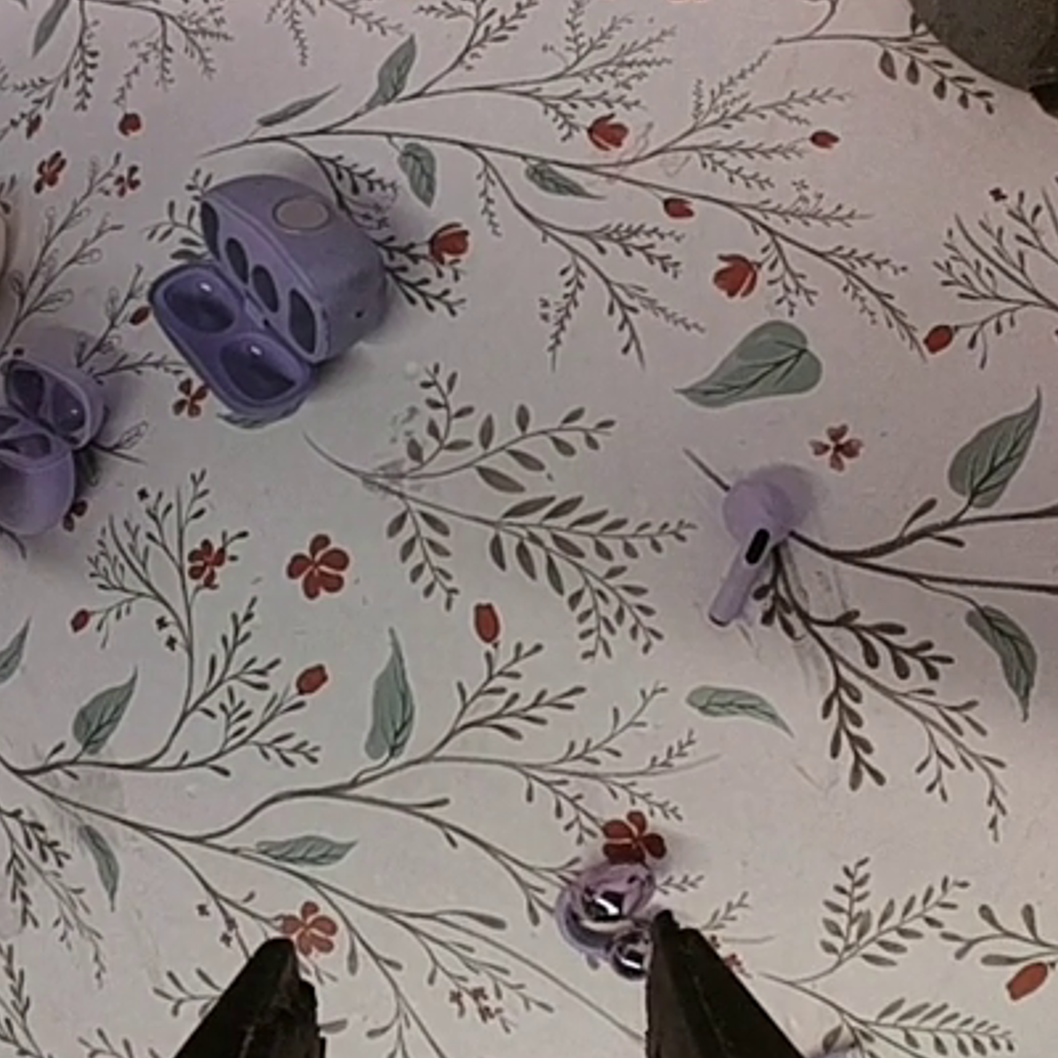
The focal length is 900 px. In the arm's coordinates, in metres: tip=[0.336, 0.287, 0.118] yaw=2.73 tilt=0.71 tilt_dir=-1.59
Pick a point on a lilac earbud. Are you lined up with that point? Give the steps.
Lilac earbud: at (760, 509)
Going straight down, the gripper lands at: (630, 832)
Offset right in the image ≈ 0.034 m
Offset up in the image ≈ 0.070 m
Image right, in the arm's axes = (cos(yaw), sin(yaw)) = (cos(2.73), sin(2.73)) = (-0.916, 0.400)
Image up, in the arm's axes = (-sin(yaw), cos(yaw)) = (-0.400, -0.916)
Move = offset right * image right + offset up * image up = 0.034 * (-0.916, 0.400) + 0.070 * (-0.400, -0.916) = (-0.059, -0.051) m
Goal = tip + move = (0.336, 0.287) + (-0.059, -0.051) = (0.277, 0.236) m
Length of the move = sqrt((-0.059)^2 + (-0.051)^2) = 0.078 m
Lined up (within 0.02 m)? 0.078 >= 0.02, so no
